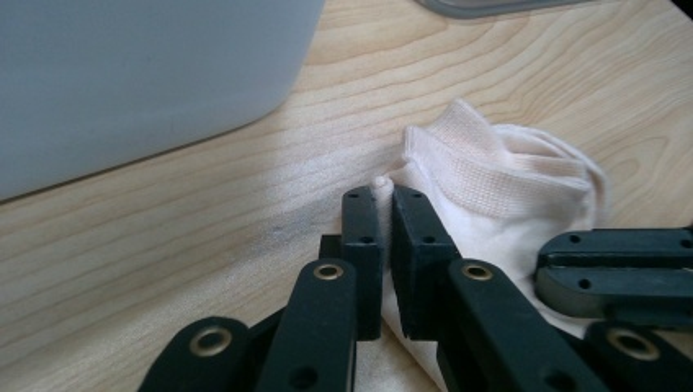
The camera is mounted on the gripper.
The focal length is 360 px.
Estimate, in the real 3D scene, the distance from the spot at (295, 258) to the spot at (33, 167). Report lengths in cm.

7.0

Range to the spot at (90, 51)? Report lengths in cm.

6.6

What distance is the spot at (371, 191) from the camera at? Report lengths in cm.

9.8

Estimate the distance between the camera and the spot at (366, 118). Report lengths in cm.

14.9

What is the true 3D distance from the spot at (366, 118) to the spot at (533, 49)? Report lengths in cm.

14.6

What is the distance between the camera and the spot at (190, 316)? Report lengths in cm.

9.5

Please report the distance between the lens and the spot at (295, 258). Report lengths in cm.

11.1

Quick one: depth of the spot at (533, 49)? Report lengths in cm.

22.3

